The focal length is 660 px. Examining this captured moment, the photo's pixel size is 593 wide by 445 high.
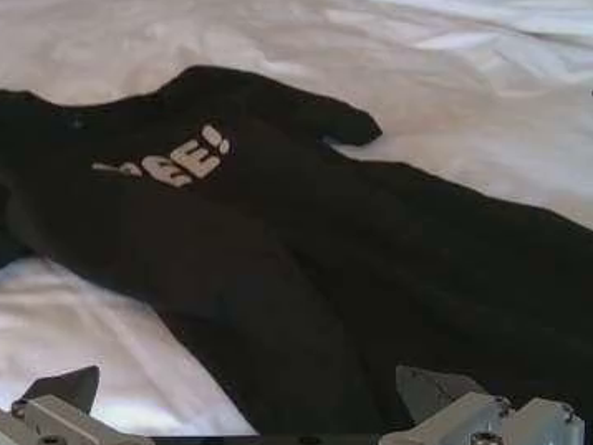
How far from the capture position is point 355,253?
1.745 ft

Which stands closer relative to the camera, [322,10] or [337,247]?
[337,247]

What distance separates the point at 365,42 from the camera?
1.039 m

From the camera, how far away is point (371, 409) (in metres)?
0.370

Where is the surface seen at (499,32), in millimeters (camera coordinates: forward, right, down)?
(1009, 297, -282)

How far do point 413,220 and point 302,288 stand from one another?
16.2 centimetres

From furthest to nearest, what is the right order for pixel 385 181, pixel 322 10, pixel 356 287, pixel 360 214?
pixel 322 10
pixel 385 181
pixel 360 214
pixel 356 287

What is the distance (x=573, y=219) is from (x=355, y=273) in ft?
0.744

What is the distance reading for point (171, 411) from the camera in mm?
387

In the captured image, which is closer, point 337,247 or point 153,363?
point 153,363

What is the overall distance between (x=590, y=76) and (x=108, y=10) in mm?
813

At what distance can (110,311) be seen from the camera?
1.518ft

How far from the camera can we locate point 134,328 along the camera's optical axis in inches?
17.57

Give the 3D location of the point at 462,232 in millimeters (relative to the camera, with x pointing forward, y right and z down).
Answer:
(563, 137, 8)

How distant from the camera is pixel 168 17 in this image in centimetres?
113.1

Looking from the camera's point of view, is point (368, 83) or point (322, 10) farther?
point (322, 10)

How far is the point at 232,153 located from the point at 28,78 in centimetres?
40.9

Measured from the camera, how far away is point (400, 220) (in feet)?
1.826

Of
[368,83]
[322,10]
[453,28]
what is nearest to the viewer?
[368,83]

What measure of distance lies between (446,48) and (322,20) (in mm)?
236

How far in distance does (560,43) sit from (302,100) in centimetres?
42.9

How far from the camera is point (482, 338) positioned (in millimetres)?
455

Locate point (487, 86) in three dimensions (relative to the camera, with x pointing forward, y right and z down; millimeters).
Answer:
(904, 251, -180)
